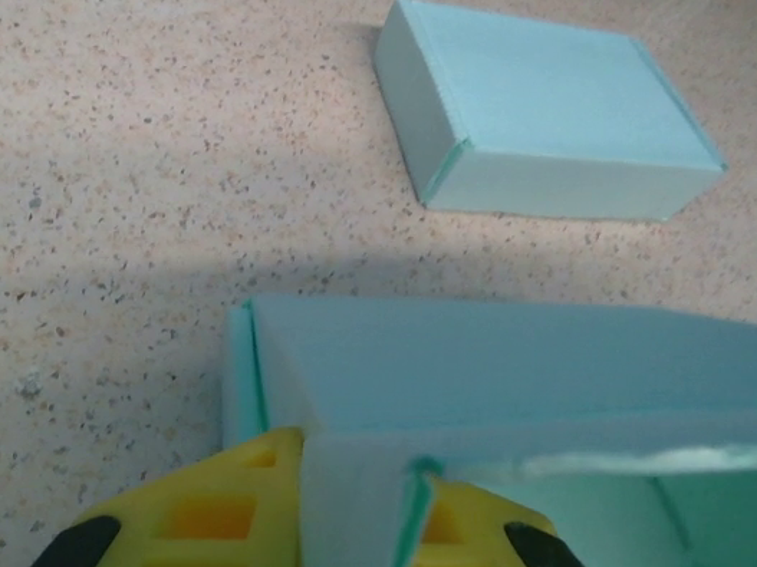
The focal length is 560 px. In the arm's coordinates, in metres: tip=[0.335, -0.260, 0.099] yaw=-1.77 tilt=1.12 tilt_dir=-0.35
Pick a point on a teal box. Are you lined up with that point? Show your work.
Teal box: at (523, 115)
Going straight down, the gripper lands at: (222, 544)
Error right in the picture ≈ 0.110 m
Error up in the picture ≈ 0.172 m
Picture right, in the arm's axes = (cos(yaw), sin(yaw)) = (cos(-1.77), sin(-1.77)) = (-0.198, -0.980)
Picture up, in the arm's axes = (-sin(yaw), cos(yaw)) = (0.980, -0.198)
Move = error right · picture right + error up · picture up = 0.110 · (-0.198, -0.980) + 0.172 · (0.980, -0.198) = (0.147, -0.142) m
New position = tip + move = (0.335, -0.260) + (0.147, -0.142) = (0.482, -0.402) m
Length of the move = √(0.147² + (-0.142)²) = 0.204 m
Lined up (within 0.02 m)? 0.204 ≥ 0.02, so no
